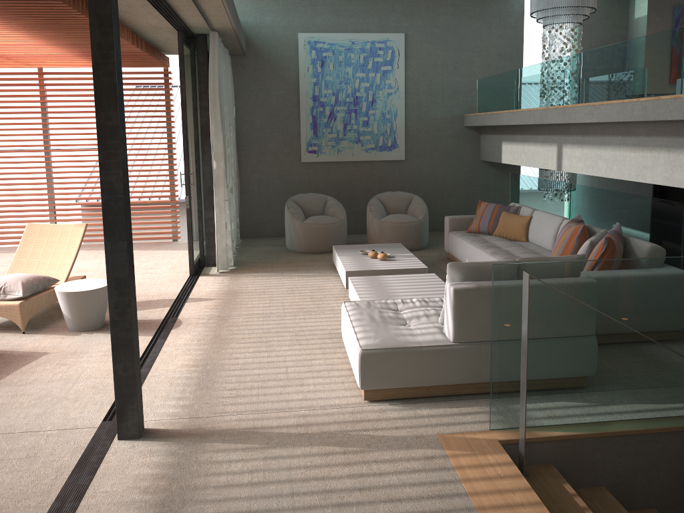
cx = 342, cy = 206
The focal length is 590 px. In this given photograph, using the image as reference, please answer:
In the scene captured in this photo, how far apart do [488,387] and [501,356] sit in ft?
1.96

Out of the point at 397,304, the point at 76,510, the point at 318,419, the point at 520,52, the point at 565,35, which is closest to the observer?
the point at 76,510

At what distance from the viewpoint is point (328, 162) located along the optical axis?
9.72 m

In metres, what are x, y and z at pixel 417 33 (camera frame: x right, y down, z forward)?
(1.24, -2.82, 9.62)

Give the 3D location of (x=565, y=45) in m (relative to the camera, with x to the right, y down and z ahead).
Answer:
(3.54, -2.55, 9.34)

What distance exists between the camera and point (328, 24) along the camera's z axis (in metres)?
9.45

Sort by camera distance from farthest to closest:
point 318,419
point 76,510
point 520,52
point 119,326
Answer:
point 520,52 → point 318,419 → point 119,326 → point 76,510

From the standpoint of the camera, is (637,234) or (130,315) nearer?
(130,315)

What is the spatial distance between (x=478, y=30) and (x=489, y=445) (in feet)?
25.8

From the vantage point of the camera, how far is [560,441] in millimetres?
3349

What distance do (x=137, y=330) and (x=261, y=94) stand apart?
657 cm

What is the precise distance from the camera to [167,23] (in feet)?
21.6

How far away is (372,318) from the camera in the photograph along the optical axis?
13.7 ft

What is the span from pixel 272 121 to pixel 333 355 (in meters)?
5.65

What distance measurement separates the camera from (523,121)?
7.51 metres

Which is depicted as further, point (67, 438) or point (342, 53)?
point (342, 53)

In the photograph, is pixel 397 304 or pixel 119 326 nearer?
pixel 119 326

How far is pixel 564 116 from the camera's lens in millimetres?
6449

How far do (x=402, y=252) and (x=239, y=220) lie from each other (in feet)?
11.4

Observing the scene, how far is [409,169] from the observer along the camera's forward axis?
9884mm

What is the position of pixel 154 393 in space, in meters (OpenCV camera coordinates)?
(-1.26, 1.25, 3.96)

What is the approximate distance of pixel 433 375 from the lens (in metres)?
3.76

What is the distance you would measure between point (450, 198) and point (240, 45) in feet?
14.0
